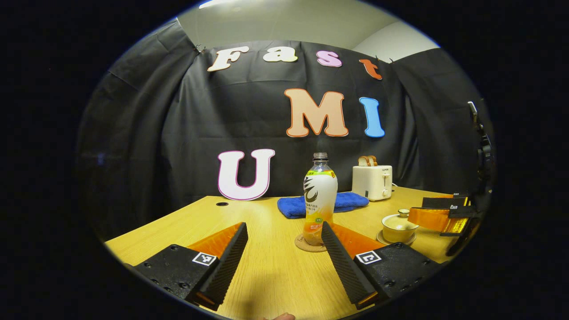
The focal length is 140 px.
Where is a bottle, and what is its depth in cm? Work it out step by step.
Location: (321, 180)
Endpoints: (304, 198), (335, 199)
Size in the image = sqrt((335 - 304)**2 + (199 - 198)**2) = 31 px
Physical size ~ 5.6 cm
Distance = focal length * physical size / size in the image = 140 * 5.6 / 31 = 25.3 cm
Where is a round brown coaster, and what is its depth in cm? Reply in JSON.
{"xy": [301, 242], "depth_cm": 26.6}
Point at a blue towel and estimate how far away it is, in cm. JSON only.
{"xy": [291, 206], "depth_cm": 48.2}
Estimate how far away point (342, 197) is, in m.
0.542
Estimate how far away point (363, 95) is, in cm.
78.0
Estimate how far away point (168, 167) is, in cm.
56.7
